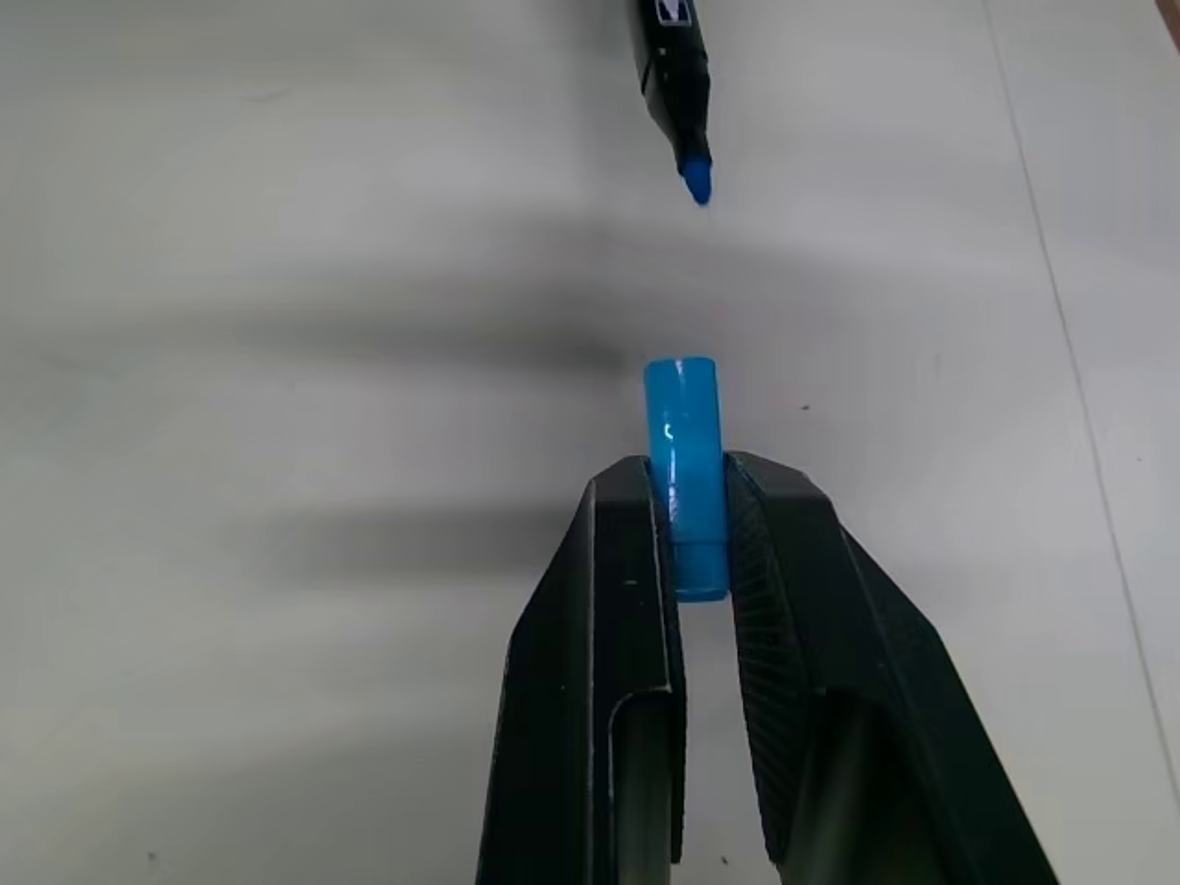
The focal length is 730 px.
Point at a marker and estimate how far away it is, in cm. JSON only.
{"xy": [666, 28], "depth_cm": 16.3}
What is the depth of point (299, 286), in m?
0.152
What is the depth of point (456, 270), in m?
0.167
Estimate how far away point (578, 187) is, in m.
0.185
